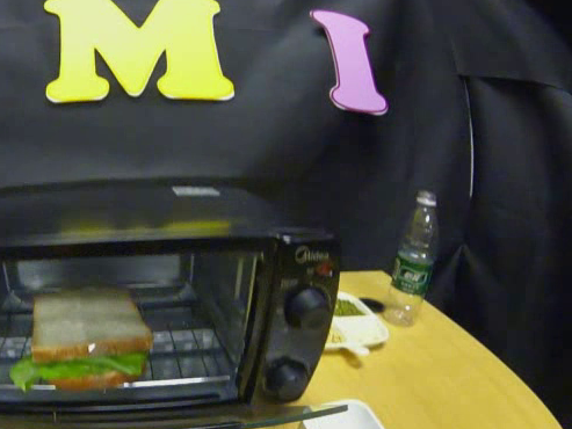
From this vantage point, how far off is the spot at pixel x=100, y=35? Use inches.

~21.0 inches

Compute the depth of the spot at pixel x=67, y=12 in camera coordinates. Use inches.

~19.7 inches

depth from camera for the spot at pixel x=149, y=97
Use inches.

~22.9 inches

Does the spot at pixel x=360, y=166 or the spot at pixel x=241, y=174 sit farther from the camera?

the spot at pixel x=360, y=166

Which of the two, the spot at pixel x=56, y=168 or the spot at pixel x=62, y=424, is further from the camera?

the spot at pixel x=56, y=168

